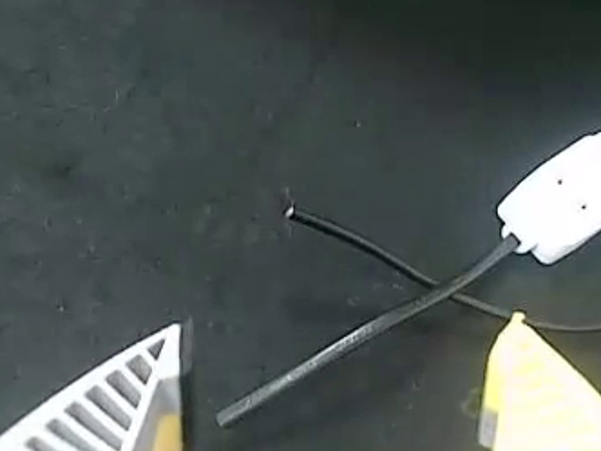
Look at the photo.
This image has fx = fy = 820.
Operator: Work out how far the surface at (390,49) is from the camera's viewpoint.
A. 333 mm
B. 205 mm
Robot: A
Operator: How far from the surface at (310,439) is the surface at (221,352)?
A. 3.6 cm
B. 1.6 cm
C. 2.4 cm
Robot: A
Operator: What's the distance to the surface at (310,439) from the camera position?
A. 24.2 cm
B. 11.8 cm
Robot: A
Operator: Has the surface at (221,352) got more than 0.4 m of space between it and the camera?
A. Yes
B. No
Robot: B
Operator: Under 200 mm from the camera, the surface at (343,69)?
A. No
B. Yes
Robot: A
